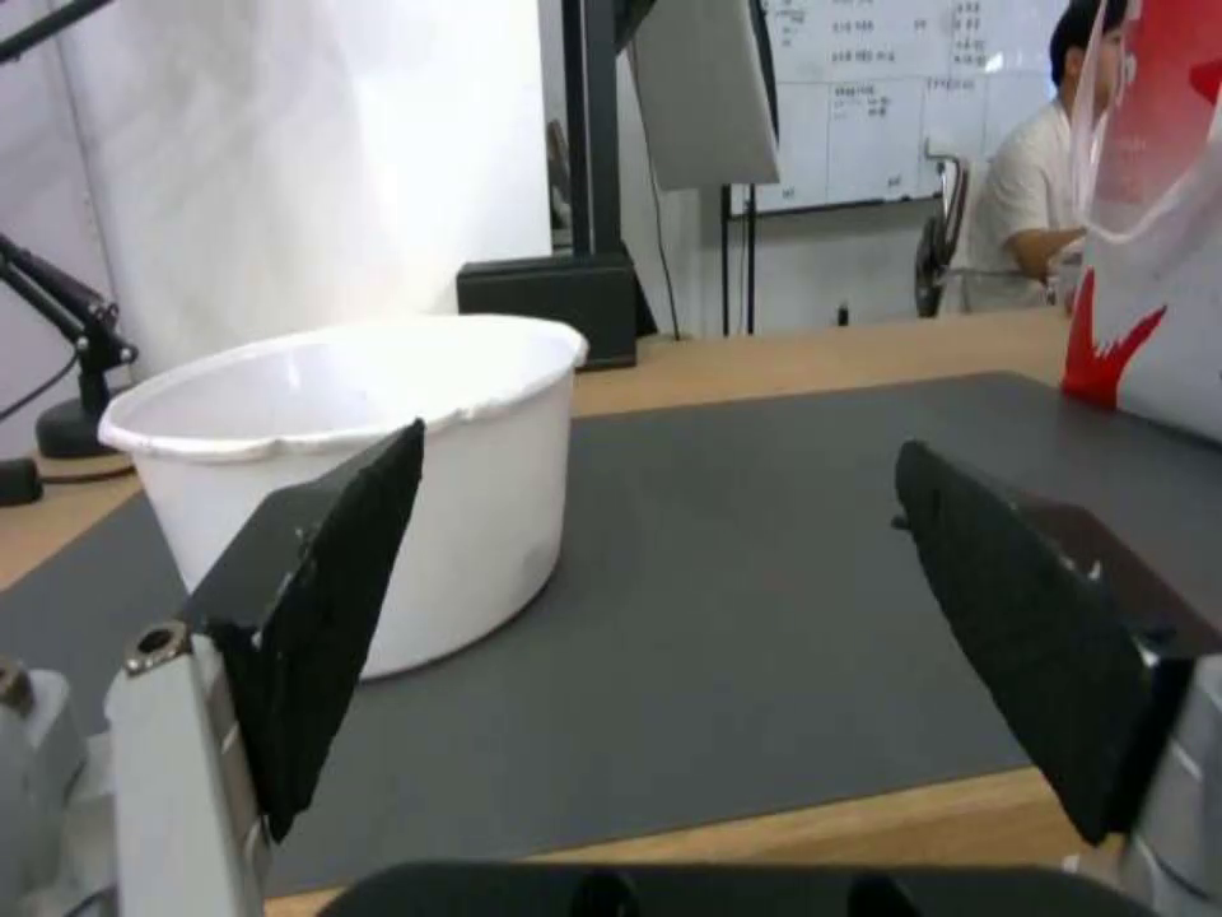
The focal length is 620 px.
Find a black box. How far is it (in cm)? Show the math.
Location: (587, 291)
Endpoints: (460, 311), (637, 311)
Size in pixels = 637 - 460 = 177 px
Real size ≈ 20.2 cm
Depth = focal length * real size / size in pixels = 620 * 20.2 / 177 = 70.8 cm
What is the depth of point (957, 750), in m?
0.23
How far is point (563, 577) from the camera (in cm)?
34.5
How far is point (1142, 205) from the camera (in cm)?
41.9
